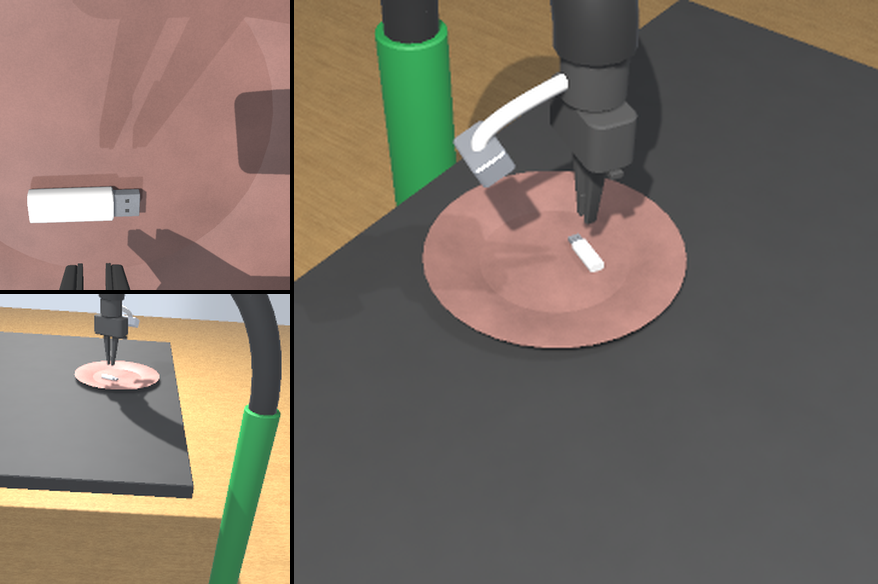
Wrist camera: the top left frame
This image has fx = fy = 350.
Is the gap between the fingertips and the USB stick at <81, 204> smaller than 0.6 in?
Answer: nope
